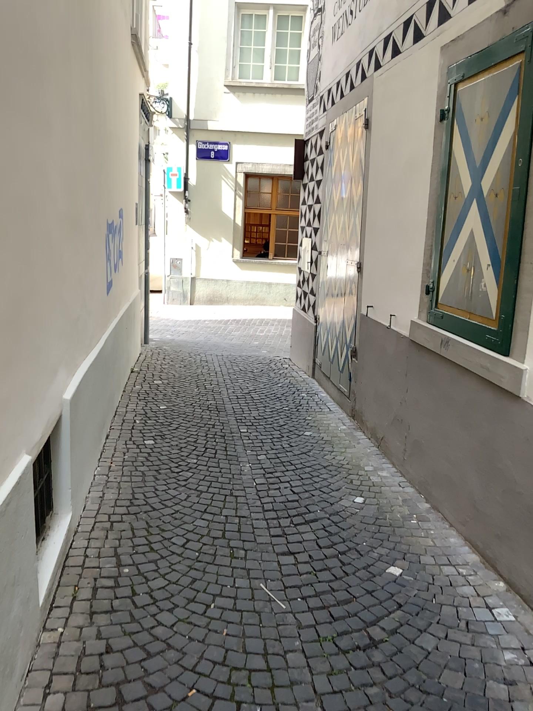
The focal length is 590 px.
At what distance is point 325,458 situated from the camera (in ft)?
14.4

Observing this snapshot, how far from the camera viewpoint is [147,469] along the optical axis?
3945 millimetres

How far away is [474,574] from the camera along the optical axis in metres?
2.87

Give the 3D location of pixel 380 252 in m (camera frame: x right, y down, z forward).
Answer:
(0.87, -0.72, 4.46)

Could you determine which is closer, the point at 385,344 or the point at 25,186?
the point at 25,186

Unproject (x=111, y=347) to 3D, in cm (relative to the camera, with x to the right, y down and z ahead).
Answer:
(-124, 0, 475)

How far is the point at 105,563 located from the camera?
2785 millimetres

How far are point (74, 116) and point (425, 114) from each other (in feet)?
7.00

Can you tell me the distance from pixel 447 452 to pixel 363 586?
1.02m

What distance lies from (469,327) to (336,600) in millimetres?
1594

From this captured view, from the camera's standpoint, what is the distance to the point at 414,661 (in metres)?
2.30

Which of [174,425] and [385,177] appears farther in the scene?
[174,425]

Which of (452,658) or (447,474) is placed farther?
(447,474)

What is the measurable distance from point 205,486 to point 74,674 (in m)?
1.75

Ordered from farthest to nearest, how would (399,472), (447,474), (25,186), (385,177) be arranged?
1. (385,177)
2. (399,472)
3. (447,474)
4. (25,186)

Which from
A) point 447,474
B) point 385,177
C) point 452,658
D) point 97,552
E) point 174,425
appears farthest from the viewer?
point 174,425

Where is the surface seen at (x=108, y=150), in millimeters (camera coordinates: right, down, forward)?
(-1187, -1493, 4457)

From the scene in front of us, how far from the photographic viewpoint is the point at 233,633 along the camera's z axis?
239 centimetres

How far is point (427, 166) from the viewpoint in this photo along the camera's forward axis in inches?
146

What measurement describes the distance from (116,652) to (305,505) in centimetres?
161

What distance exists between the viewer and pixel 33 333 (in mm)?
2195

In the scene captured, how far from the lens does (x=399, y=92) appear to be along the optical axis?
4.11 metres

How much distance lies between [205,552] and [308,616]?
67cm
